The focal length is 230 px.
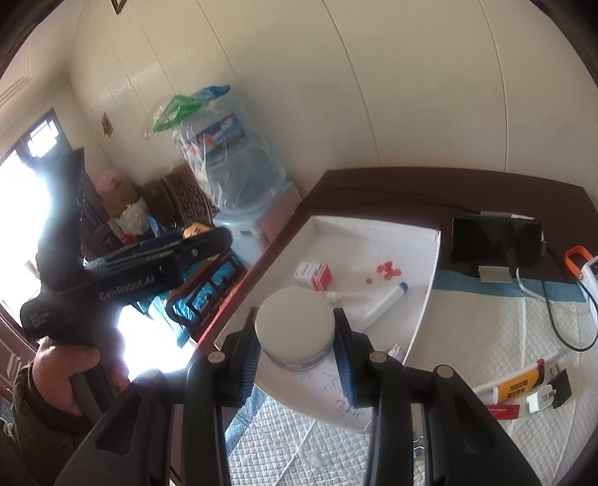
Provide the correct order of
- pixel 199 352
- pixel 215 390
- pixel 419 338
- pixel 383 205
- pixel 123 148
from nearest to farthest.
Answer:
pixel 215 390 < pixel 419 338 < pixel 199 352 < pixel 383 205 < pixel 123 148

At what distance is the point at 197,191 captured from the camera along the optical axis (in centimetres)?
110.5

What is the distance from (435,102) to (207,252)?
59.8 cm

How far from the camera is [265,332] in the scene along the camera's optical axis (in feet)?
0.316

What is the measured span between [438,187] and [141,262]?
53.8 cm

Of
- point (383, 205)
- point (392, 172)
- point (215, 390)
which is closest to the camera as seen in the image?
point (215, 390)

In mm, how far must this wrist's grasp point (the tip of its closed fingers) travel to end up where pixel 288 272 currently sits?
288

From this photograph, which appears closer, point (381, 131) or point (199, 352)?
point (199, 352)

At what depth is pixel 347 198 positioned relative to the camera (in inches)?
20.76

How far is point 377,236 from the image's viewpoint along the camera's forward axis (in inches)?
15.28

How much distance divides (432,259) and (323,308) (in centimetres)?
29.7

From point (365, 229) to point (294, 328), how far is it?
33.3 centimetres

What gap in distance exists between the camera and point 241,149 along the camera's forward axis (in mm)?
627

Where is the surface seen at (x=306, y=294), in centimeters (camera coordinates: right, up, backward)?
(0.4, -2.0, -10.7)

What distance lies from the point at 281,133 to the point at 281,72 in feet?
0.728

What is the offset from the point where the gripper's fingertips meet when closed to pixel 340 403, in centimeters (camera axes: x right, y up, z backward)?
(5.0, -14.2, -9.7)

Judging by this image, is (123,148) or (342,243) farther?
(123,148)

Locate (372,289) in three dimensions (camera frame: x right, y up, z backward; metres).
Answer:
(0.112, -0.055, -0.329)

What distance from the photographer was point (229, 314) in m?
0.402

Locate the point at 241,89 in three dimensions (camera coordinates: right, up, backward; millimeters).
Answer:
(-190, 560, -630)

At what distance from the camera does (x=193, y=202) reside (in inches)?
46.58

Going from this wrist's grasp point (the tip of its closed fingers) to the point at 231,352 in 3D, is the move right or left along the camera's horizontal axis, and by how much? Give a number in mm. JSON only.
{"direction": "left", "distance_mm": 27}

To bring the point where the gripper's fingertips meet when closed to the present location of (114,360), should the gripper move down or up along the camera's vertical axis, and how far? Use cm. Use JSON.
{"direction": "down", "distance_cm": 4.1}

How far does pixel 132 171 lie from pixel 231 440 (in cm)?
220.4

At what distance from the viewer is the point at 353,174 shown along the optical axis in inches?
23.76

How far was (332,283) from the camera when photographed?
0.367 m
